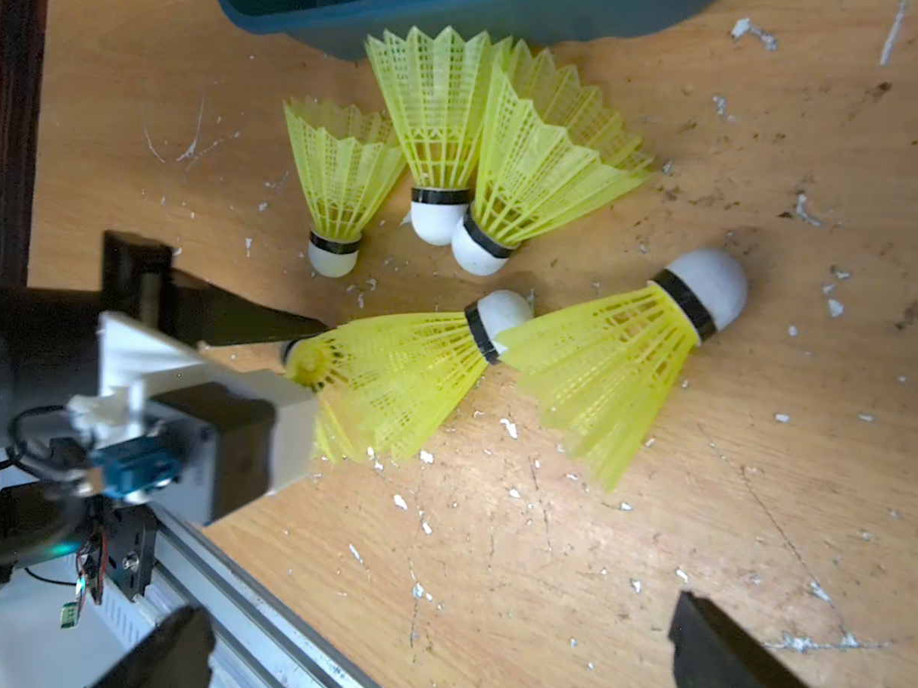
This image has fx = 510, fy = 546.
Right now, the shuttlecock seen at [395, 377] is 0.14 meters from the gripper tips.
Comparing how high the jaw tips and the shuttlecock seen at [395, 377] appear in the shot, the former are lower.
